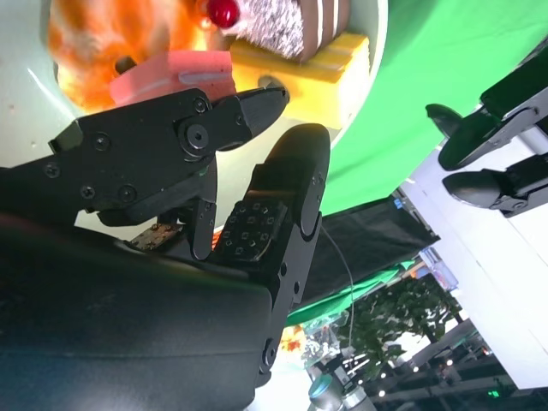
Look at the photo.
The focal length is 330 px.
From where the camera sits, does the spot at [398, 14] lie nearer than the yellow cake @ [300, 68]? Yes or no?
no

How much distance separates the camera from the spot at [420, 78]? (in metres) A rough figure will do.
It's roughly 0.38 m from the lens.

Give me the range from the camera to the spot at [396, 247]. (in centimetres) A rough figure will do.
The spot at [396, 247] sits about 102 cm away.

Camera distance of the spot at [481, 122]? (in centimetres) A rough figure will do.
It's 21 cm away.

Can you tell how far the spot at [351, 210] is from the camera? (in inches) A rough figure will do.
Somewhere near 41 in.

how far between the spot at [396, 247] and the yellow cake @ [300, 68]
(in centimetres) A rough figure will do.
About 96 cm, straight-line.

